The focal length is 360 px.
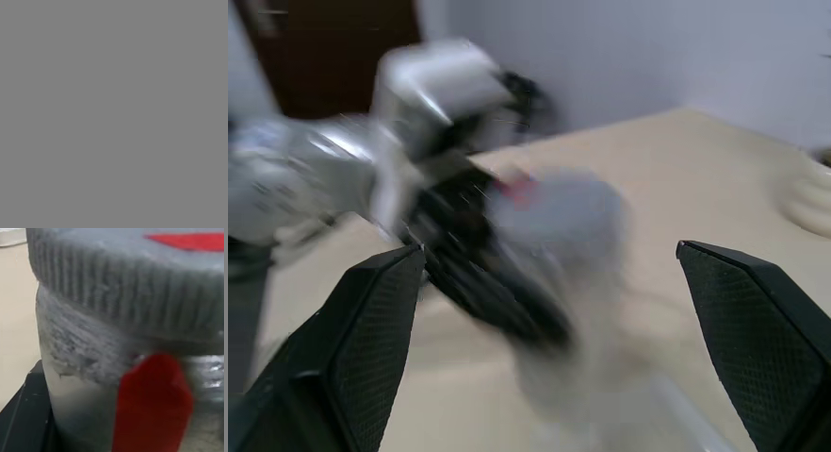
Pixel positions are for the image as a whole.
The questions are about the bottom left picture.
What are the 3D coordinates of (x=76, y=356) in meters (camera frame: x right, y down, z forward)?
(-0.005, 0.003, 0.056)

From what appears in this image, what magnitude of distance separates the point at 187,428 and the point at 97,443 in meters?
0.015

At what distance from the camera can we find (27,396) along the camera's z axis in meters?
0.070

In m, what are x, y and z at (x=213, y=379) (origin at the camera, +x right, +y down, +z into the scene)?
(0.015, 0.006, 0.052)

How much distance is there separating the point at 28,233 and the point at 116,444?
0.036 metres

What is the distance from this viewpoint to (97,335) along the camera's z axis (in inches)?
2.11

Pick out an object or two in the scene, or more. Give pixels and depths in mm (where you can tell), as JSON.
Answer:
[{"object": "jar", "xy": [192, 423], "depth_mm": 54}, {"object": "ribbed grey lid", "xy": [192, 259]}]

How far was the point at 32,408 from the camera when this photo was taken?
0.067 meters

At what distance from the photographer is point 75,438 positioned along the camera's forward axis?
0.201 feet

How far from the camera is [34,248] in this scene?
0.055 meters

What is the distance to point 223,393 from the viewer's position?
0.172 feet

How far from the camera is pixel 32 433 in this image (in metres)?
0.063

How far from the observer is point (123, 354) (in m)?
0.053
